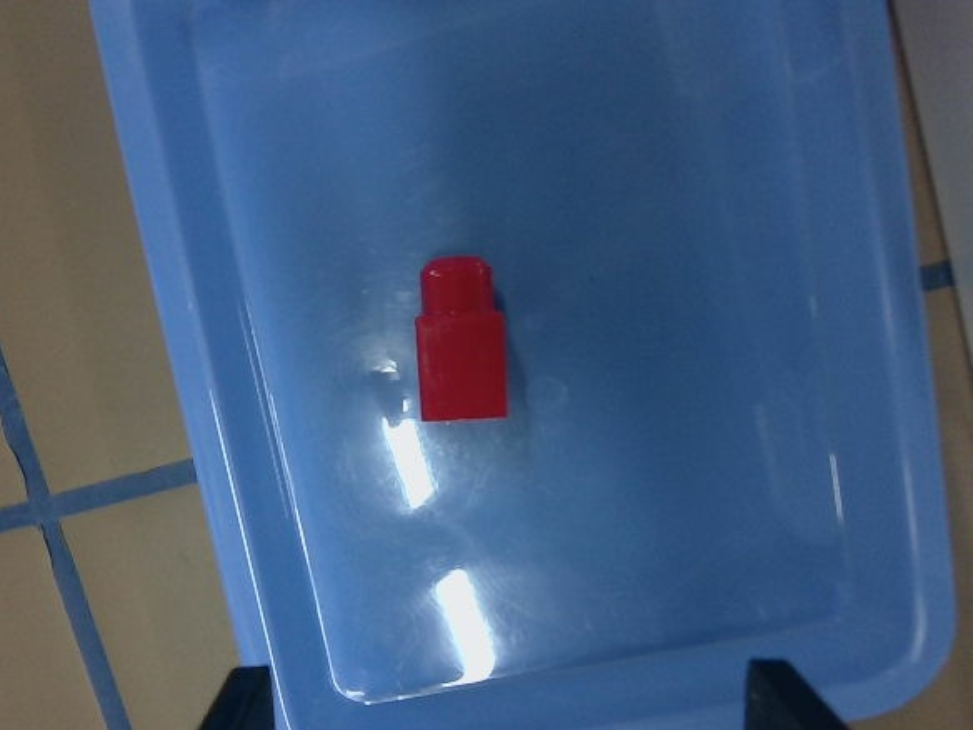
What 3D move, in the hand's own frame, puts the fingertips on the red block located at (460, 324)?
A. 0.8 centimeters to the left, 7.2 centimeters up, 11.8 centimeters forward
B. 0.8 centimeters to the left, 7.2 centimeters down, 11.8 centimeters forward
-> A
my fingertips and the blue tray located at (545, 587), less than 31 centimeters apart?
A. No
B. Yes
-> B
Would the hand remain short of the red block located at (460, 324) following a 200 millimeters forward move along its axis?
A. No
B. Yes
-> A
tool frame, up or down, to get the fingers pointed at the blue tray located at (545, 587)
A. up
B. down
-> B
